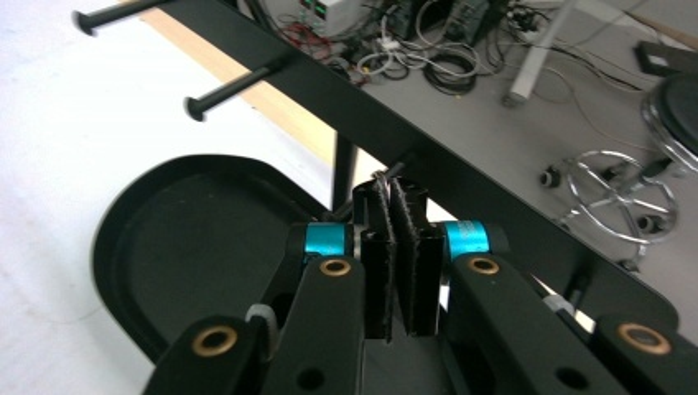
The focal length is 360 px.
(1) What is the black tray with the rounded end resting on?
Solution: It is resting on a white surface.
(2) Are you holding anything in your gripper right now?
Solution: No, my gripper's jaws look closed together with no object visible between them.
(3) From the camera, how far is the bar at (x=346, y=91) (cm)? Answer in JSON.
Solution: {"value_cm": 13}
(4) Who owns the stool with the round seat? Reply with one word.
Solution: Unknown
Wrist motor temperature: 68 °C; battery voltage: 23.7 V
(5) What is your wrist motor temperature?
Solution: It's 68 °C.
